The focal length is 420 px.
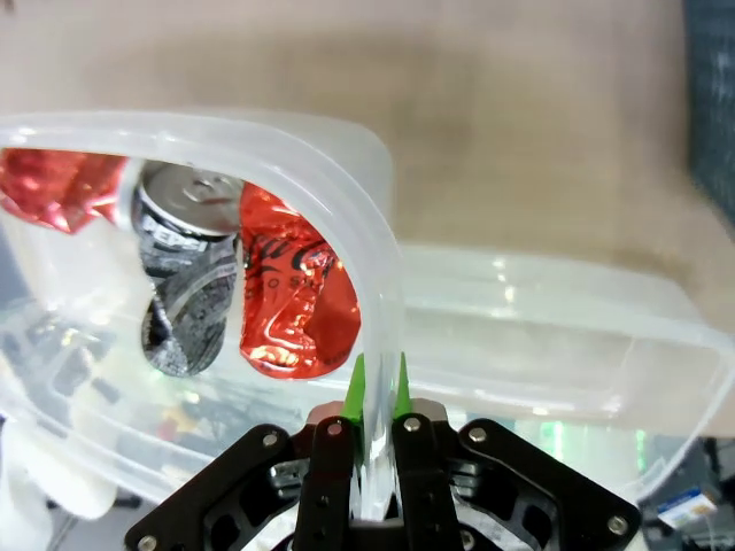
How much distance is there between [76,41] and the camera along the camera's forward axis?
0.304 meters

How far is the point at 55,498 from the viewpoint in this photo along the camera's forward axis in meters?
0.465

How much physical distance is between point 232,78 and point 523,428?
440mm

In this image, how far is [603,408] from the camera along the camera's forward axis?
0.371 metres

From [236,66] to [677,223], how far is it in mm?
364

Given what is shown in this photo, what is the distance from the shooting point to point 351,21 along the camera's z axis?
248 mm

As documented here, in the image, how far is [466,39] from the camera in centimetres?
23.6

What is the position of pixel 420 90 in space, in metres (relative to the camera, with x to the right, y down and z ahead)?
(0.036, -0.133, 0.265)

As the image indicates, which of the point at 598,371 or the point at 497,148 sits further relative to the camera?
the point at 598,371

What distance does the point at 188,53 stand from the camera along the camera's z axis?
29.0 cm

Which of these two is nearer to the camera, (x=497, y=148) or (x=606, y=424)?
(x=497, y=148)

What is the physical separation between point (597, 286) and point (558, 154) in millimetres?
113

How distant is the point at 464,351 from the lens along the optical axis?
38.1 cm

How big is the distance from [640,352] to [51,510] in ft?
2.937

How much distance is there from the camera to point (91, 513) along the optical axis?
1.560ft

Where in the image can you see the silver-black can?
[184,276]

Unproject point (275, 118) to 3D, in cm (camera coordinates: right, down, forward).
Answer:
(-7.2, -12.8, 30.1)

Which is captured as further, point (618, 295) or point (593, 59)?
point (618, 295)
